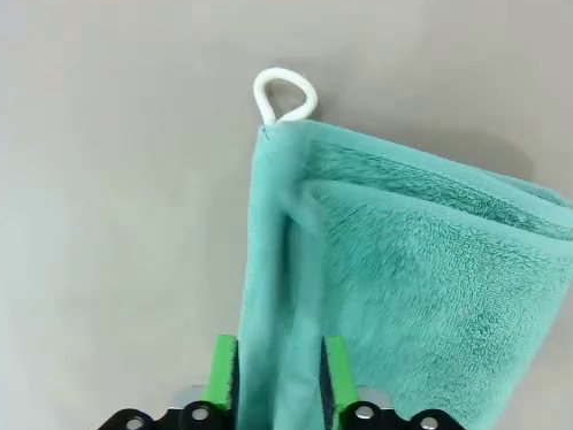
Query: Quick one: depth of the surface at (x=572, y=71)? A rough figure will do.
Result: around 15 centimeters
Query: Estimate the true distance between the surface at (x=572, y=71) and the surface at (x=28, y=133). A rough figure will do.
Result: around 31 centimeters
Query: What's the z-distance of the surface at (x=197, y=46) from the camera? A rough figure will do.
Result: around 19 centimeters
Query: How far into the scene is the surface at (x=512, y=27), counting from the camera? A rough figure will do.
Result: around 15 centimeters
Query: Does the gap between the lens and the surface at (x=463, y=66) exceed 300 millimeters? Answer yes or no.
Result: no
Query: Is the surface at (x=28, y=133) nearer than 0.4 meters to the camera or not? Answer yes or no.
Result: yes
